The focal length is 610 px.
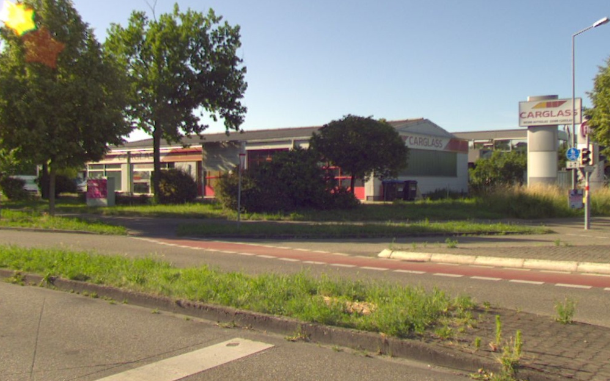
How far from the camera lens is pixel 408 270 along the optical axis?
1196 centimetres

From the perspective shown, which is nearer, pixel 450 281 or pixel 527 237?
pixel 450 281

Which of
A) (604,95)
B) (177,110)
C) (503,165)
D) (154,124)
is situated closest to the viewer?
(177,110)

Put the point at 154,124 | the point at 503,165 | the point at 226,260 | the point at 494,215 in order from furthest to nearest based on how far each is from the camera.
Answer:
the point at 503,165 → the point at 154,124 → the point at 494,215 → the point at 226,260

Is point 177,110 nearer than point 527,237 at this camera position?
No

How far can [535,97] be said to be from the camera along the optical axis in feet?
116

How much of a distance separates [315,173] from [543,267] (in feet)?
55.5

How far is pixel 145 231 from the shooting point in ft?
78.1

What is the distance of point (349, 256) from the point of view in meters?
14.8

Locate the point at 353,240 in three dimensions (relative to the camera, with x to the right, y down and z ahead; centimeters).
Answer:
(160, 161, 2047)

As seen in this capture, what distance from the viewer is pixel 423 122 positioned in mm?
43634

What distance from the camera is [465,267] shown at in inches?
498

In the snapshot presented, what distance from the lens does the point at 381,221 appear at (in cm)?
2592

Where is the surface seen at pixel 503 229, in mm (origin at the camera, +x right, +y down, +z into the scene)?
(6922, 1324, 21736)

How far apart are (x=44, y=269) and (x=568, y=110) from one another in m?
31.5

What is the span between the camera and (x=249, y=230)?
21695 millimetres

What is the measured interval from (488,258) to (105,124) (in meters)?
17.4

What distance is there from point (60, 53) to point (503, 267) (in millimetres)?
18297

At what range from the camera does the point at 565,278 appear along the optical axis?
10918 millimetres

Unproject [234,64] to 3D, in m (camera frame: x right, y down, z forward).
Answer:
(-3.84, -6.62, 32.58)

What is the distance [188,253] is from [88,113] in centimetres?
1098

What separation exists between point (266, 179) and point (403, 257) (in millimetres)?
14502

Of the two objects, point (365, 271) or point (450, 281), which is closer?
point (450, 281)
